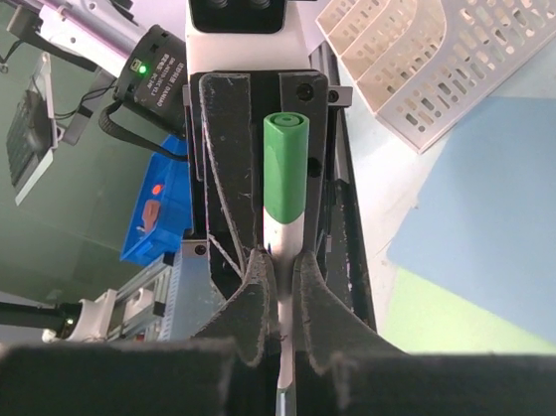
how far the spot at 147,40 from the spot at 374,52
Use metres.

The 3D distance between the spot at 147,40 and the spot at 374,52 comes to 0.428m.

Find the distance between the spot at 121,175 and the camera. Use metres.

In camera coordinates, the spot at 121,175 has a depth of 1.815m.

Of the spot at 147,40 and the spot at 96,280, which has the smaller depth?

Checking the spot at 147,40 against the spot at 96,280, the one with less depth is the spot at 147,40.

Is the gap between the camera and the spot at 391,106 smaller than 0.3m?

No.

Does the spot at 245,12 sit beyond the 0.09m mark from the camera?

Yes.

